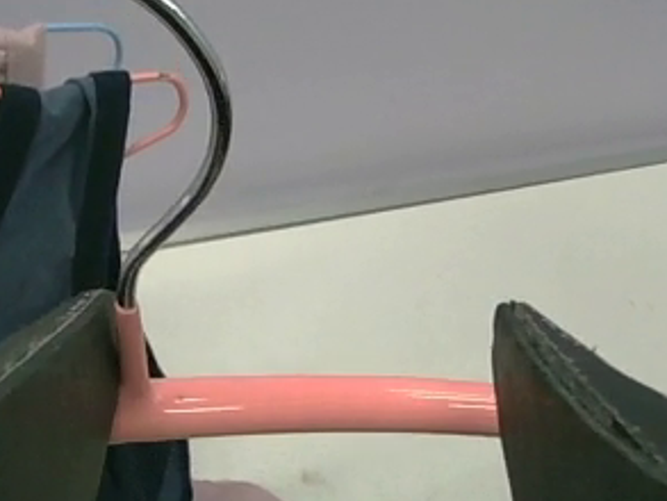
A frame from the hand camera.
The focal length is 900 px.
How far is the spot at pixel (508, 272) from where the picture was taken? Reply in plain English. That's 85.0 centimeters.
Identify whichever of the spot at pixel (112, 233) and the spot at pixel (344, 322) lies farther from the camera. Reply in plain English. The spot at pixel (344, 322) is farther.
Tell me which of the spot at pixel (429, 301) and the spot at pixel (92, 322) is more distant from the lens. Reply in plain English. That would be the spot at pixel (429, 301).
